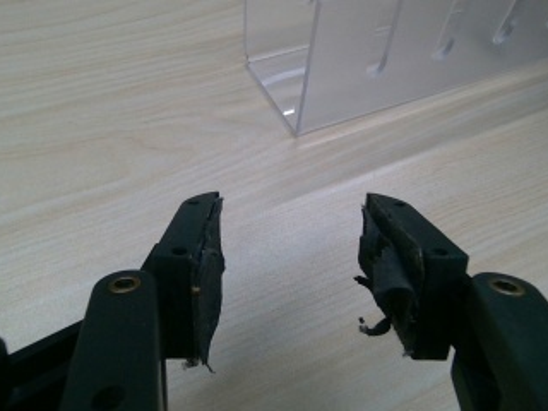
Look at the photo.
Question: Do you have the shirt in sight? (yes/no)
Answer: no

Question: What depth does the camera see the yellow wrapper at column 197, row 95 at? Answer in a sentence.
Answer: I can't spot any yellow wrapper.

Question: Give the pixel coordinates of a rack.
Answer: column 413, row 60

Question: How far away does point column 62, row 112 sit from the point where this was shot? Tell me briefly.
Answer: About 187 millimeters.

